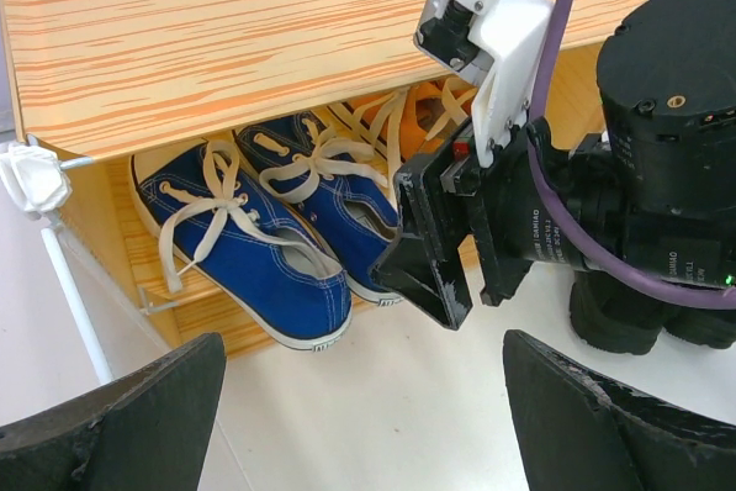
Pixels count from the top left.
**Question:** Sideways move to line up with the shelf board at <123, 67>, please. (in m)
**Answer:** left by 0.125 metres

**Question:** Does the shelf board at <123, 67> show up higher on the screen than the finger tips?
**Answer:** yes

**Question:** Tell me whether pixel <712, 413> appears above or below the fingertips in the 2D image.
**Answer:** below

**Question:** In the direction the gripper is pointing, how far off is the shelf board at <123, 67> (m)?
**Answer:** 0.166 metres

